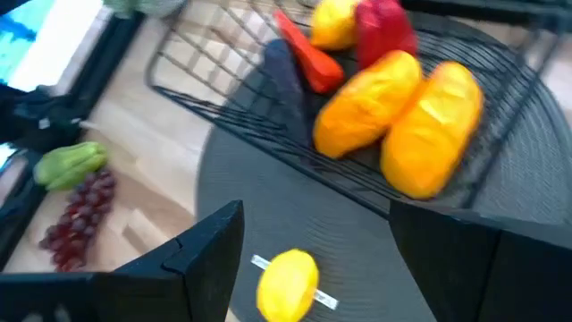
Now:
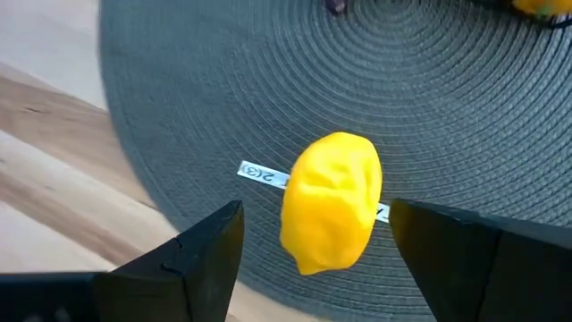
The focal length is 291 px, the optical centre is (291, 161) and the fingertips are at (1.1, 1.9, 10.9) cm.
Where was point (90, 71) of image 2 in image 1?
[189, 193]
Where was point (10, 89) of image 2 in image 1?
[143, 192]
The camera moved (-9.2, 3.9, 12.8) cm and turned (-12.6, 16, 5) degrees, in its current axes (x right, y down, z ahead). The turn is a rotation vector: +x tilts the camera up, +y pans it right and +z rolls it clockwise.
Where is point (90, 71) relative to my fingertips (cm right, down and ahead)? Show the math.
In image 1: (189, 193)
Lens distortion: small
Corrected for the turn = (189, 193) rotated by (12.6, -16, -5) degrees = (86, 142)
Shift in y = 142 - 71 = 71 px
Pixels from centre = 142 - 161 = -19 px
Depth = (focal length · move down - pixels from centre · move ahead) / shift = (291 · 3.9 - (-19) · 12.8) / 71 = (1134.9 - (-243.2)) / 71 = 1378.1 / 71 = 19.4 cm
Right of the camera ≈ -13.6 cm
Down from the camera ≈ -6.1 cm
From the fingertips = (right, down, depth) - fingertips = (-13.6, -6.1, 19.4) - (1.1, 1.9, 10.9) = (-14.7, -8.0, 8.5) cm
Is that point where the fingertips would close? no
